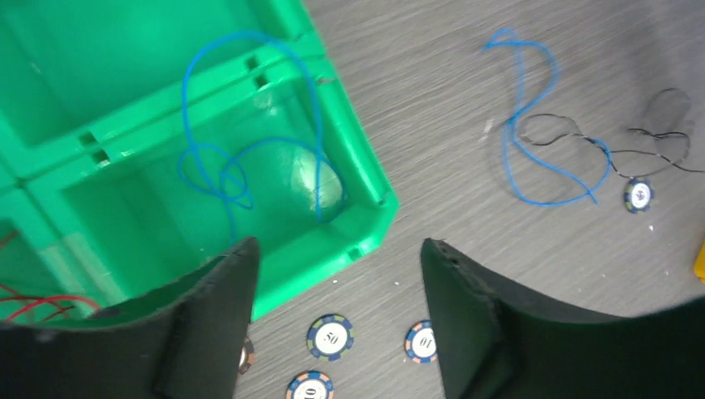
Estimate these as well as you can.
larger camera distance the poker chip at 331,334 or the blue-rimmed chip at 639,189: The blue-rimmed chip
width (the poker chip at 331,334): 4.0 cm
